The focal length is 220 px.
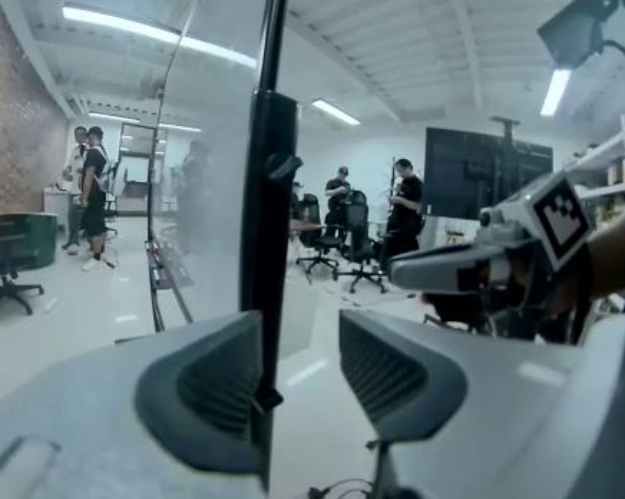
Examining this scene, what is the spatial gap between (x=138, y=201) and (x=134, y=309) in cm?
405.1

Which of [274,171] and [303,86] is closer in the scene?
[274,171]

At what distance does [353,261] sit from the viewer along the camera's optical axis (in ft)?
7.88

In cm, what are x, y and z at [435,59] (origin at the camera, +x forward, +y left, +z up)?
(169.7, -147.4, 203.8)

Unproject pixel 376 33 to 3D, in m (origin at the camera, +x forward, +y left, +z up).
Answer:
(1.457, -0.714, 2.076)

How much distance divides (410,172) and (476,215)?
1.01 metres

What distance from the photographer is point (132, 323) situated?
1.33 m

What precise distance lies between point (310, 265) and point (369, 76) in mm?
2731

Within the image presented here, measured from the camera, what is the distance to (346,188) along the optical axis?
319.0cm

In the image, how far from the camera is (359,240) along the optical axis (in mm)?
2288

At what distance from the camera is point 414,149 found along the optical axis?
322.1 centimetres

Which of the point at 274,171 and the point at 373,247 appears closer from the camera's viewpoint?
the point at 274,171

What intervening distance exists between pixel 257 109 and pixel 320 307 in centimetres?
210.5

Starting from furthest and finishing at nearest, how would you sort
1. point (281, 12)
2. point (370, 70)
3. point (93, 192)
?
point (370, 70) > point (93, 192) > point (281, 12)

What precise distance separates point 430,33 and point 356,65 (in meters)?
1.01

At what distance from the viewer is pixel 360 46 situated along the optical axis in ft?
5.57

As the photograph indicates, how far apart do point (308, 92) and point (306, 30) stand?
62.57 inches

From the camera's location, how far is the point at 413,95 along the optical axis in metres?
2.64

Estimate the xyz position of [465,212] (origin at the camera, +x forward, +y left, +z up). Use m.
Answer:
(1.390, -1.101, 0.220)

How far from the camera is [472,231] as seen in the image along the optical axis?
263.0 centimetres

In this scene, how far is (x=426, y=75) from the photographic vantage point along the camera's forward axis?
2054 millimetres

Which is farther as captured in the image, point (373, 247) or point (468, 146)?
point (373, 247)

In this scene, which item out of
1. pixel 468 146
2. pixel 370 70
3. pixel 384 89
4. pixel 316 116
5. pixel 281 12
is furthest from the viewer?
pixel 316 116
